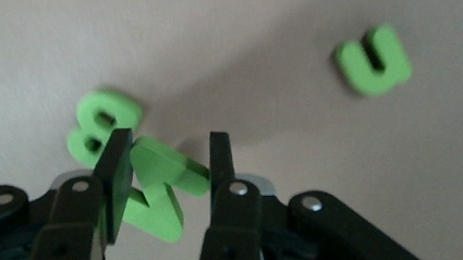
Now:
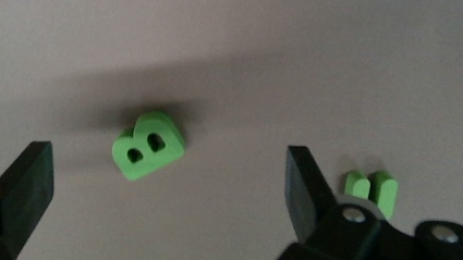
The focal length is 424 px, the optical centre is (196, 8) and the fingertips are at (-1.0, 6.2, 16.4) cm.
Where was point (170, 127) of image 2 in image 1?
[118, 100]
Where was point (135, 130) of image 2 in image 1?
[79, 114]
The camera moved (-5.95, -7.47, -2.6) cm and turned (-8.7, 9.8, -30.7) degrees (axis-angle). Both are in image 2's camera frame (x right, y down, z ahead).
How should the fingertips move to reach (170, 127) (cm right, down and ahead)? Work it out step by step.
Match in image 1: (118, 100)
Lens distortion: small
Without the rotation = (118, 100) rotated by (8.7, -9.8, 30.7) degrees = (23, -34)
Disparity in y = -34 − 127 = -161 px
Pixels from centre = -34 − 8 = -42 px
Depth = (focal length × move down − pixels from centre × move ahead) / disparity = (424 × (-7.47) − (-42) × (-2.6)) / (-161) = (-3167.28 − 109.2) / (-161) = -3276.48 / (-161) = 20.4 cm
Right of the camera = (x − centre x) × depth / focal length = (170 − 196) × 20.4 / 424 = -1.3 cm
Down from the camera = (y − centre y) × depth / focal length = (127 − 8) × 20.4 / 424 = 5.7 cm
From the fingertips = (right, down, depth) − fingertips = (-1.3, 5.7, 20.4) − (-1.0, 6.2, 16.4) = (-0.3, -0.5, 4.0) cm
Is that point where the fingertips would close? no
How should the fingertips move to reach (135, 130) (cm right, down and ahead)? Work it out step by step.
Match in image 1: (79, 114)
Lens distortion: small
Without the rotation = (79, 114) rotated by (8.7, -9.8, 30.7) degrees = (-22, -42)
Disparity in y = -42 − 130 = -172 px
Pixels from centre = -42 − 8 = -50 px
Depth = (focal length × move down − pixels from centre × move ahead) / disparity = (424 × (-7.47) − (-50) × (-2.6)) / (-172) = (-3167.28 − 130) / (-172) = -3297.28 / (-172) = 19.2 cm
Right of the camera = (x − centre x) × depth / focal length = (135 − 196) × 19.2 / 424 = -2.8 cm
Down from the camera = (y − centre y) × depth / focal length = (130 − 8) × 19.2 / 424 = 5.5 cm
From the fingertips = (right, down, depth) − fingertips = (-2.8, 5.5, 19.2) − (-1.0, 6.2, 16.4) = (-1.8, -0.7, 2.8) cm
Is that point where the fingertips would close? no
